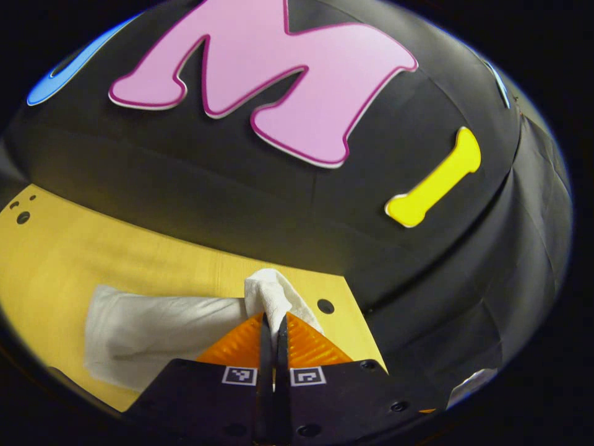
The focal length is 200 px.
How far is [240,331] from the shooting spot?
9.7 cm

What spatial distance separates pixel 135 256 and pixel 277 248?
0.327 metres

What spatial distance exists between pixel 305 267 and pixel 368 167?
14.42 inches

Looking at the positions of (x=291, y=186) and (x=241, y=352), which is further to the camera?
(x=291, y=186)

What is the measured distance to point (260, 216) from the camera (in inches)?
14.34

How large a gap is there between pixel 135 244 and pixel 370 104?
1.765 ft

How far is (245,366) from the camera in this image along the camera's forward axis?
6.2 cm

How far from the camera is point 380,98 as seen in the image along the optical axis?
0.218 m

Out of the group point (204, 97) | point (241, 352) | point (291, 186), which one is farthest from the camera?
point (291, 186)

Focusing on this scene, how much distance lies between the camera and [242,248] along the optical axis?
0.438 meters

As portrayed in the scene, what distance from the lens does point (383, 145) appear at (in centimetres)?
28.3

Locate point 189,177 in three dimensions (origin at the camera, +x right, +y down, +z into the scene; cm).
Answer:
(-16.5, -8.3, 26.9)

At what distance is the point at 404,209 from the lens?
405mm

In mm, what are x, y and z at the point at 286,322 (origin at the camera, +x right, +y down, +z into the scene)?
(-5, 73, 113)

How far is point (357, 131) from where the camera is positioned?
259 millimetres

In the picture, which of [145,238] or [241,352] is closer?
[241,352]

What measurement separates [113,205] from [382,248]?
67.4cm

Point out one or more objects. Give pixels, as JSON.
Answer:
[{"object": "wooden bench", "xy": [65, 260]}]
